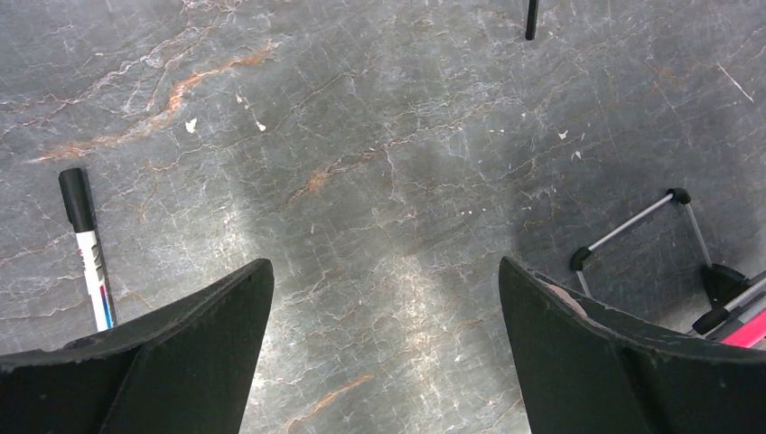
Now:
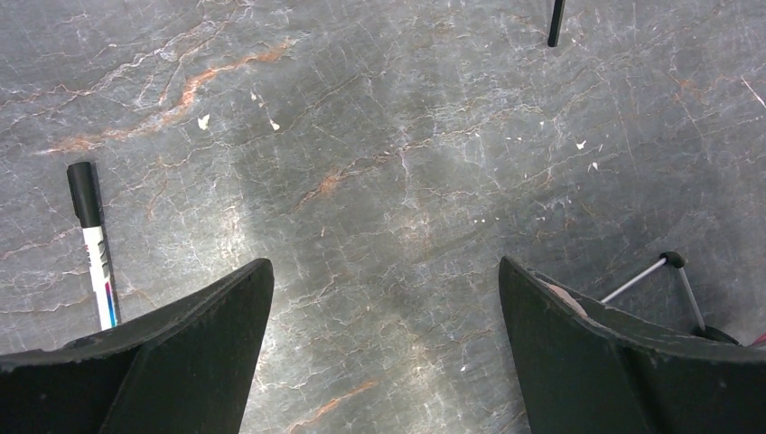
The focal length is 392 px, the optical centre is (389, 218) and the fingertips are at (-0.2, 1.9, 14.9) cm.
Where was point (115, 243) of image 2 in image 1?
[109, 247]
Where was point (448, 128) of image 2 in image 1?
[431, 123]
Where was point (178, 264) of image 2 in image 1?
[171, 265]
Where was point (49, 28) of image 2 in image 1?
[36, 40]
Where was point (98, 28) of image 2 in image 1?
[84, 38]
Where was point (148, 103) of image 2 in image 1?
[136, 109]
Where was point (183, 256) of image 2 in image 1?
[176, 257]
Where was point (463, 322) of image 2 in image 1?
[455, 313]
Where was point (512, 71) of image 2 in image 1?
[492, 65]
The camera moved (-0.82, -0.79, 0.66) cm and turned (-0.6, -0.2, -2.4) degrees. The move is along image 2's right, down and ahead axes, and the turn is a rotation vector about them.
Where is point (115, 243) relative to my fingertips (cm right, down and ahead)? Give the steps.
Same point in image 1: (109, 247)
Lens distortion: small
Corrected for the turn = (109, 247) rotated by (0.6, 0.2, 2.4) degrees = (110, 231)
Parallax in y = 231 - 243 = -12 px
Pixels from centre = 231 - 218 = 13 px
Depth = (focal length * move down - pixels from centre * move ahead) / parallax = (392 * (-0.79) - 13 * 0.66) / (-12) = (-309.68 - 8.58) / (-12) = -318.26 / (-12) = 26.5 cm
Right of the camera ~ -18.7 cm
Down from the camera ~ 1.7 cm
From the fingertips = (right, down, depth) - fingertips = (-18.7, 1.7, 26.5) - (-0.2, 1.9, 14.9) = (-18.5, -0.2, 11.6) cm
Between the fingers? no
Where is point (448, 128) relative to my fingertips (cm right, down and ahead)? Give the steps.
Same point in image 1: (431, 123)
Lens distortion: small
Corrected for the turn = (431, 123) rotated by (0.6, 0.2, 2.4) degrees = (437, 120)
Parallax in x = 437 - 448 = -11 px
Pixels from centre = 437 - 389 = 48 px
Depth = (focal length * move right - pixels from centre * move ahead) / parallax = (392 * (-0.82) - 48 * 0.66) / (-11) = (-321.44 - 31.68) / (-11) = -353.12 / (-11) = 32.1 cm
Right of the camera = (x - centre x) * depth / focal length = (448 - 389) * 32.1 / 392 = 4.8 cm
Down from the camera = (y - centre y) * depth / focal length = (128 - 218) * 32.1 / 392 = -7.4 cm
From the fingertips = (right, down, depth) - fingertips = (4.8, -7.4, 32.1) - (-0.2, 1.9, 14.9) = (5.0, -9.3, 17.2) cm
Between the fingers? no
